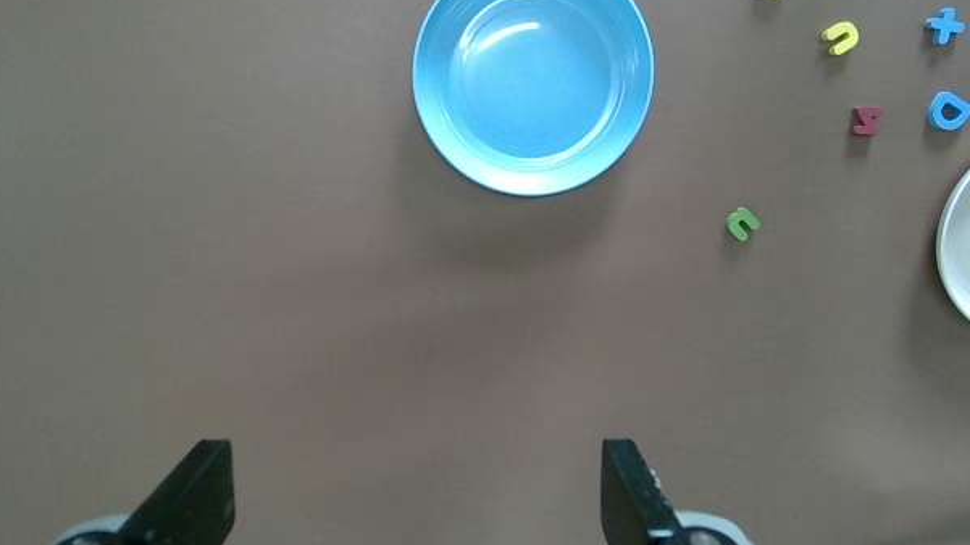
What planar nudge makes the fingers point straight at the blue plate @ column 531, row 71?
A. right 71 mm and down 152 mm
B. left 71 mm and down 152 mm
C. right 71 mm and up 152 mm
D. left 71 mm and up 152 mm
C. right 71 mm and up 152 mm
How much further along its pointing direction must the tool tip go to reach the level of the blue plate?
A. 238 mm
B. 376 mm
B. 376 mm
